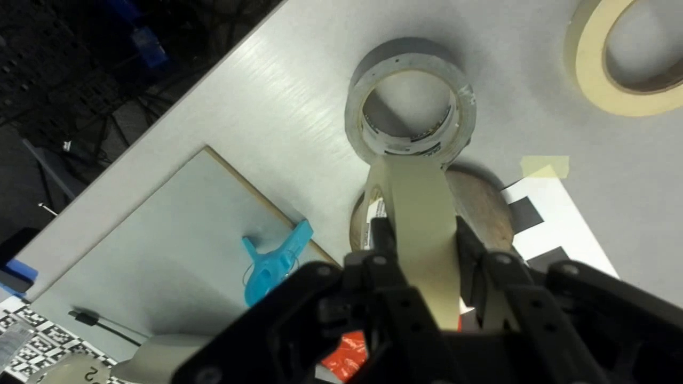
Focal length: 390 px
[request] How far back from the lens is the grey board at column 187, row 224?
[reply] About 457 millimeters
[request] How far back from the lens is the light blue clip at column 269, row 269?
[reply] About 388 millimeters
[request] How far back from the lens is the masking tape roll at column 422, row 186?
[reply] About 177 millimeters
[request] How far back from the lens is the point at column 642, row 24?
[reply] About 304 millimeters
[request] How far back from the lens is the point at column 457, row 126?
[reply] About 313 millimeters
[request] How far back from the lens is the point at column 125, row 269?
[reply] About 510 millimeters
